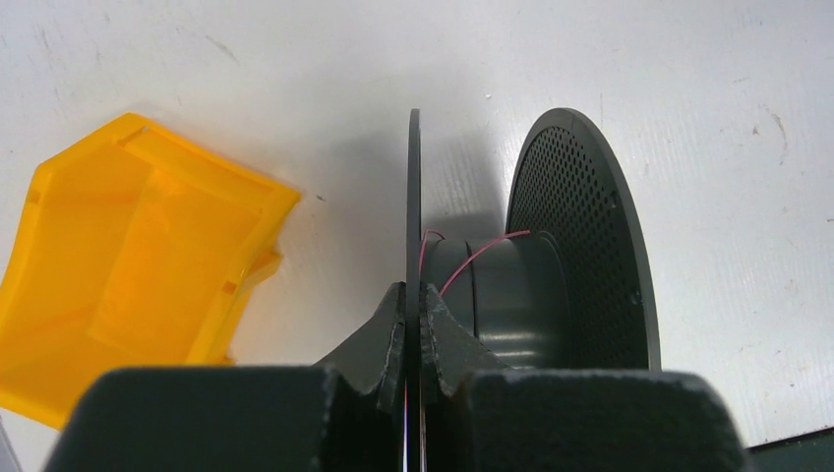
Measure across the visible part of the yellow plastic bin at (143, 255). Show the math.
Real span: about 17.9 cm
Opposite edges: (56, 427), (192, 144)
Span in pixels = sqrt((192 - 56)^2 + (427 - 144)^2) = 314 px
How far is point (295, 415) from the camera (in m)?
0.03
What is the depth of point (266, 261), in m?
0.28
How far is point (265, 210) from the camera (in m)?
0.25
